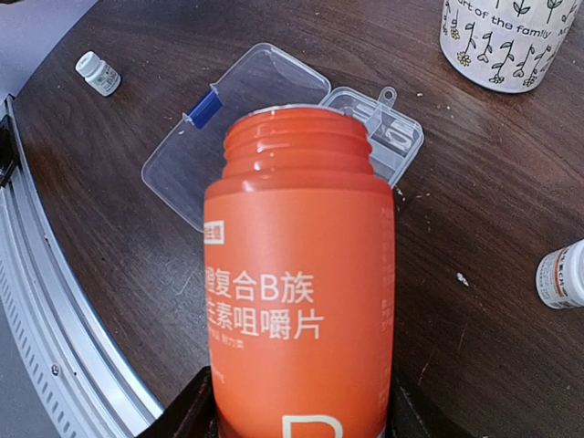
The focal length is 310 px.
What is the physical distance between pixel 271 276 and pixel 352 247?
18mm

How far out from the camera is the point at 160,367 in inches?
6.92

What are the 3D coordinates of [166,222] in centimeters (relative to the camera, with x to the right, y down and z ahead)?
(-9.3, 0.4, 20.7)

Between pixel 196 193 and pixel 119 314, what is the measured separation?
107 millimetres

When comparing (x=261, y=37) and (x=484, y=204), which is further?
(x=261, y=37)

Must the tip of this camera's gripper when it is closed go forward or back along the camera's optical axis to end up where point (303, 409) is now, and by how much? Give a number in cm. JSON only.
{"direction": "back", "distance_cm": 3.4}

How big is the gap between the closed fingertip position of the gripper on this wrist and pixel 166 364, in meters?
0.128

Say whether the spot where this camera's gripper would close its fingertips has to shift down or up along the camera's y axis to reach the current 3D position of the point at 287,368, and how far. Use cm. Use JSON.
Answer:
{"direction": "up", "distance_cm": 2.3}

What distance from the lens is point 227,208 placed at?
0.066 m

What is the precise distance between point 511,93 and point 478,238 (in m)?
0.116

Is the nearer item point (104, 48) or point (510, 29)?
point (510, 29)

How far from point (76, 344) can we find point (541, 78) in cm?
41.0

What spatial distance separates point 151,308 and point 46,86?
1.474 ft

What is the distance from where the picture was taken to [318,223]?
61mm

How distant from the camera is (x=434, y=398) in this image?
13.5cm

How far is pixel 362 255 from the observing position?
0.064 meters

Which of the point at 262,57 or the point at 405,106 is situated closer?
the point at 405,106

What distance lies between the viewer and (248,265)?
62mm

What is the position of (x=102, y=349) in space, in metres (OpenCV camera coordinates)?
(-0.148, 0.101, 0.189)

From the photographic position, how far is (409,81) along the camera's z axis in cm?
19.6

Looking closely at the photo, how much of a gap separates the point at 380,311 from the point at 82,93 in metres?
0.414

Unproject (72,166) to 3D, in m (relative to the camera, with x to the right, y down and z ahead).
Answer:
(-0.234, -0.053, 0.262)

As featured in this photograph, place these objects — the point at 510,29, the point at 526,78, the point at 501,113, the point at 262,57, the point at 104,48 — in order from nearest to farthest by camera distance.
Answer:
the point at 510,29 → the point at 526,78 → the point at 501,113 → the point at 262,57 → the point at 104,48

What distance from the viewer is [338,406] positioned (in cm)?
6.0

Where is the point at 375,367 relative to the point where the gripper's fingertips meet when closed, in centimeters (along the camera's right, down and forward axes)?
(1.7, -1.9, -2.6)

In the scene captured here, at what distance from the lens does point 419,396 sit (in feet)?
0.227

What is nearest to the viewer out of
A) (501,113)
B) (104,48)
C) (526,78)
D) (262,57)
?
(526,78)
